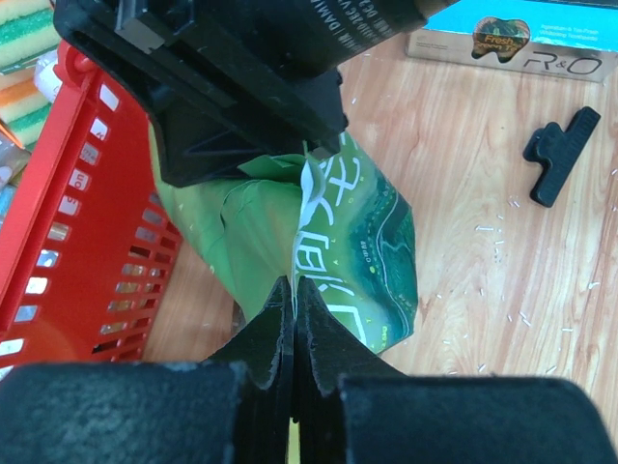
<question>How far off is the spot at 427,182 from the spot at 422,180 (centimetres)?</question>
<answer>About 0.5 cm.</answer>
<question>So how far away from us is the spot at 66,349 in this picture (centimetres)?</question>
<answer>About 26.3 cm.</answer>
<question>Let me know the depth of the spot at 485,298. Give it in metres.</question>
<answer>About 0.381 m.</answer>
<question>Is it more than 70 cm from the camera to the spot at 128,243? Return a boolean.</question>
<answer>False</answer>
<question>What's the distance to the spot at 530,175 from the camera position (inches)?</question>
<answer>About 15.6 in.</answer>
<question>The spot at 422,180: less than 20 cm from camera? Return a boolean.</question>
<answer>False</answer>
